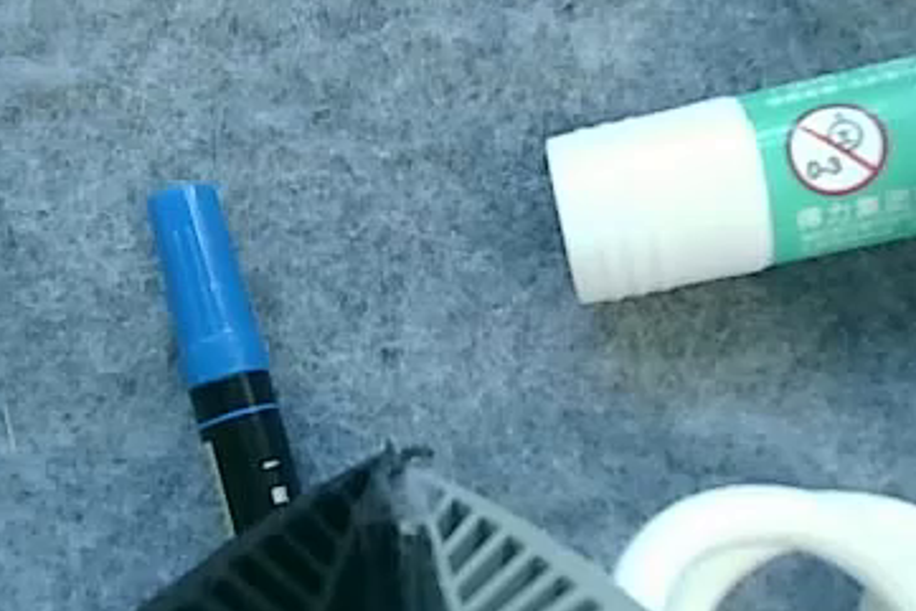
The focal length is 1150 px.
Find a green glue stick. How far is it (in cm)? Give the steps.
Position in the image: (902, 148)
Endpoints: (781, 87), (818, 255)
Apparent span = √((818 - 781)² + (255 - 87)²) = 172 px
Real span ≈ 1.8 cm
Depth = focal length × real span / apparent span = 1150 × 1.8 / 172 = 12.0 cm
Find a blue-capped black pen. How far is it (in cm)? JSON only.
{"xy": [219, 343], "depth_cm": 13.4}
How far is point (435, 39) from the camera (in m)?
0.143
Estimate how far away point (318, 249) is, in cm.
14.2
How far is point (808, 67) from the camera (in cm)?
13.6
